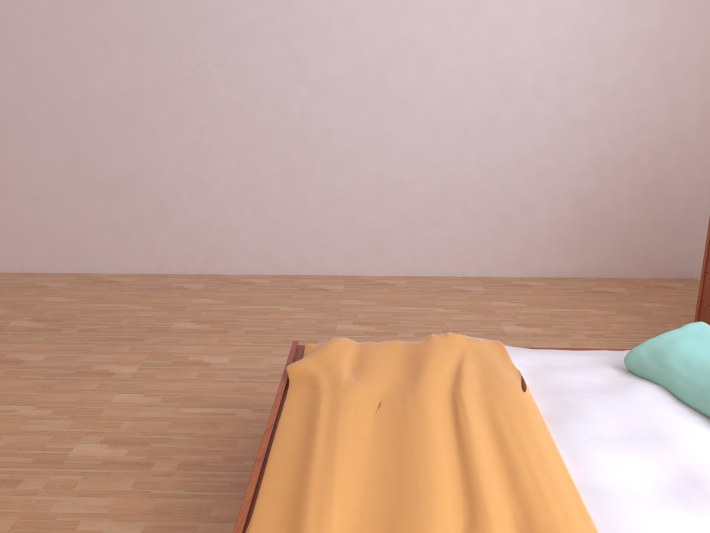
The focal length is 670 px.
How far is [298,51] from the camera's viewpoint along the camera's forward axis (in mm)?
3773

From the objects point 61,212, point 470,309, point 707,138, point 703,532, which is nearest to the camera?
point 703,532

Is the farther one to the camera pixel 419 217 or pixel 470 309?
pixel 419 217

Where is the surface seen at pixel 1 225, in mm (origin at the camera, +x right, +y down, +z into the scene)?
(-2152, -250, 4117)

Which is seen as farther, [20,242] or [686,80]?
[20,242]

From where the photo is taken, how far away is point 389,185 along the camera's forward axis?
3966 millimetres

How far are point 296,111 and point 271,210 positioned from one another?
60 centimetres

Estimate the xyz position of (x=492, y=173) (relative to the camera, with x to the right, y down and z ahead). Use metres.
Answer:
(0.81, -0.54, 3.93)

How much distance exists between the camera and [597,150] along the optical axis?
387 cm

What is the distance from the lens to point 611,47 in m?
3.71

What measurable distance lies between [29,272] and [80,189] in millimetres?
645

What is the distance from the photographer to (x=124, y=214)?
13.4 ft

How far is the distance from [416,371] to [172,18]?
268cm

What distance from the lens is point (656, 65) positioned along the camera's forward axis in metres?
3.73

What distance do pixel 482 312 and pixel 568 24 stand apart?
1.65 meters

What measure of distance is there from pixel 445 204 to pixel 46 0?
2516mm

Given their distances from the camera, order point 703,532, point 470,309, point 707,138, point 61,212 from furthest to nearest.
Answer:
point 61,212, point 707,138, point 470,309, point 703,532

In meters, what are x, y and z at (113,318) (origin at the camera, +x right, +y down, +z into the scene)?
(-1.23, 0.26, 3.44)

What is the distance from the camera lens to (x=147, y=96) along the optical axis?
3.87m

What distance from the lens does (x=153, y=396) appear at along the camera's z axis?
262 centimetres

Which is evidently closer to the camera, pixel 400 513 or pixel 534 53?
pixel 400 513

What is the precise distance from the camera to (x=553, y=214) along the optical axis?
398 centimetres

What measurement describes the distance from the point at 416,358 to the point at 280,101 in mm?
2195
